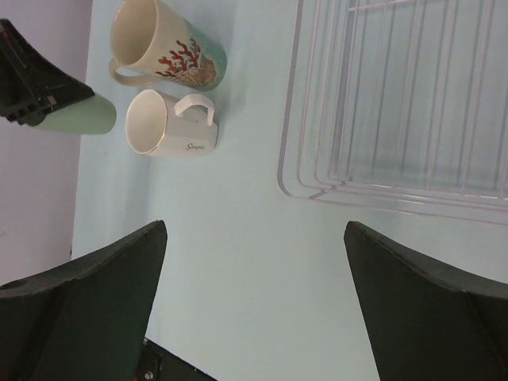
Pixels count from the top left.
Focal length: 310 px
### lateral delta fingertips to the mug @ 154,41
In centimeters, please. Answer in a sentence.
Measured left/right from the fingertips, the mug @ 154,41 sits 11.6 cm to the left.

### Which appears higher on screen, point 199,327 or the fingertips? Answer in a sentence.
In the image, the fingertips appear higher than point 199,327.

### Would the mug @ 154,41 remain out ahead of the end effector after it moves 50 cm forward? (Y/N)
N

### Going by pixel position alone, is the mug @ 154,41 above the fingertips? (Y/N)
Y.

